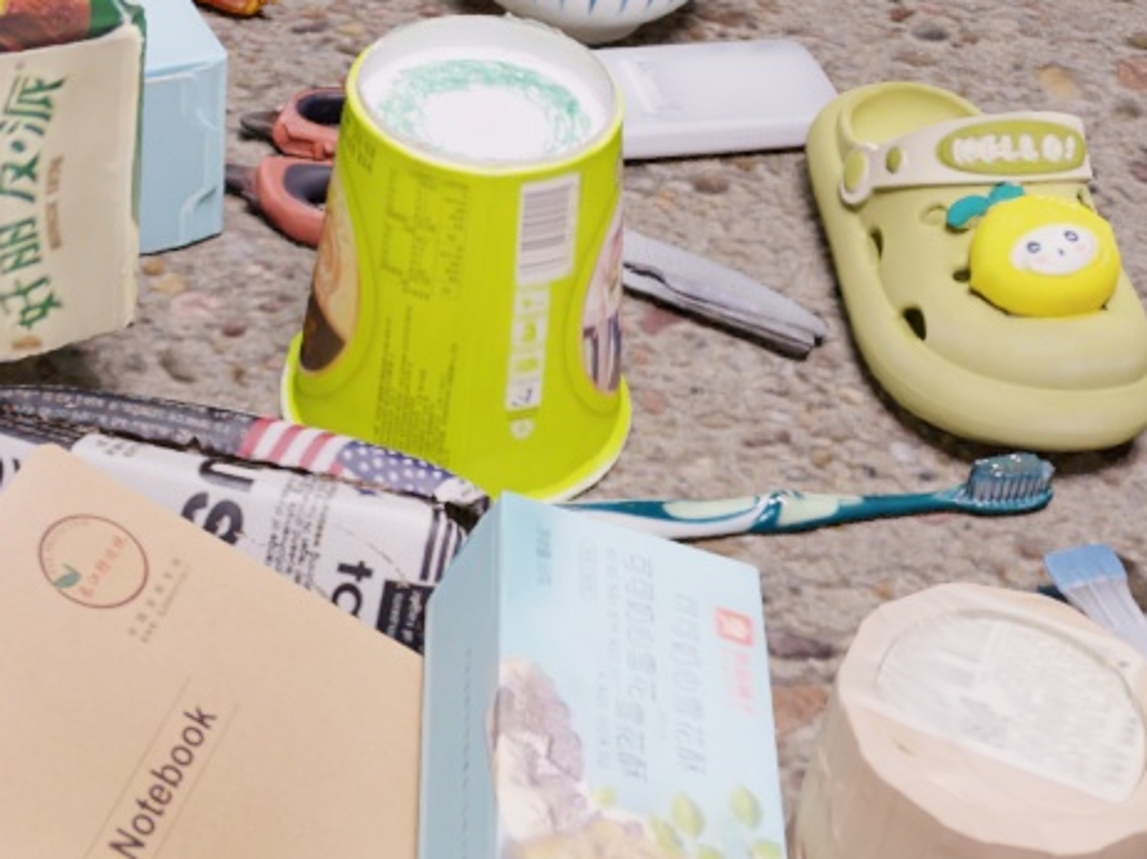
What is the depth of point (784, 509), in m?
0.678
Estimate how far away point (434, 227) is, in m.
0.632
